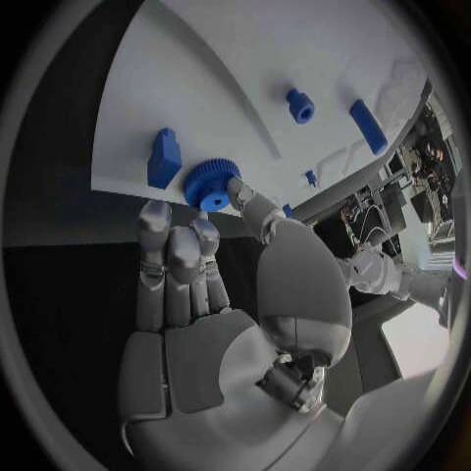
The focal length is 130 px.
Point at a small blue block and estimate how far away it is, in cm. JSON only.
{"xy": [164, 158], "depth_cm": 5.7}
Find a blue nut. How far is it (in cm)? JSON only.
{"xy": [301, 106], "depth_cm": 5.0}
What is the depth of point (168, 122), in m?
0.063
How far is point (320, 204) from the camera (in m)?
0.476
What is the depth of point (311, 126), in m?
0.085
